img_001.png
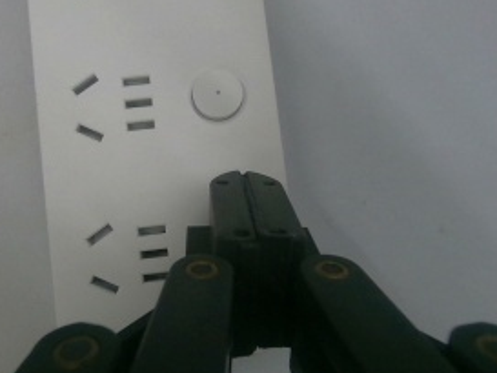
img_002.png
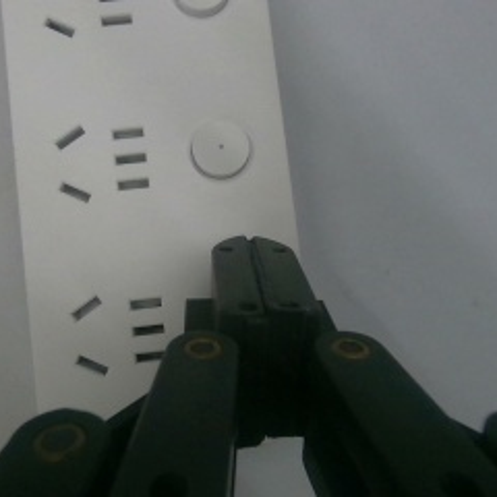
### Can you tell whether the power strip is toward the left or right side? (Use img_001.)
left

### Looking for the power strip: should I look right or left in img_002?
left

